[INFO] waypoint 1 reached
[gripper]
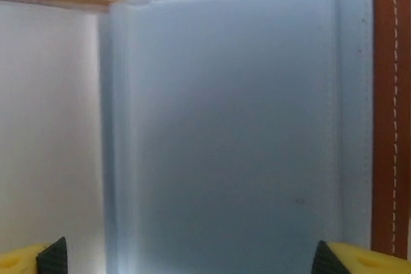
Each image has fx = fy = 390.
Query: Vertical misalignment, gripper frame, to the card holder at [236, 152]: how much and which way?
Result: I'd say 2.0 cm up.
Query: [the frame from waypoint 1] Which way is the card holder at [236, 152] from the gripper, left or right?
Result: Right, no doubt.
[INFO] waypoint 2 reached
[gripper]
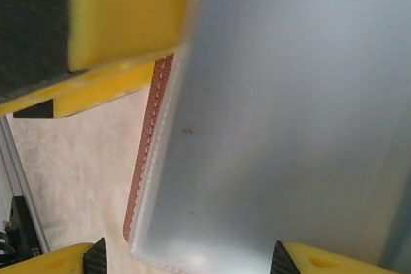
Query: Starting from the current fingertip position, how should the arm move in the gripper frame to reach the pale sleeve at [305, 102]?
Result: Estimate: 2.6 cm right, 3.7 cm up and 1.1 cm forward.
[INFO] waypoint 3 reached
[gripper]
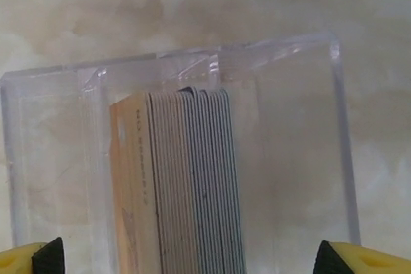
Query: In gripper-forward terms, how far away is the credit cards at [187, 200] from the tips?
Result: Estimated 1.1 cm.
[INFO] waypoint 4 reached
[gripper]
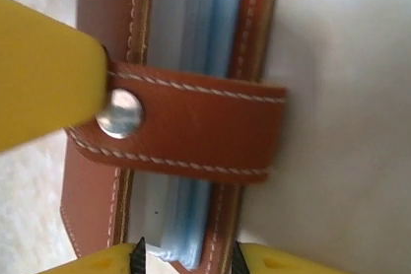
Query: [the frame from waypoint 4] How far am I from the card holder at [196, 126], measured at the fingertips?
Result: The card holder at [196, 126] is 3.6 cm away.
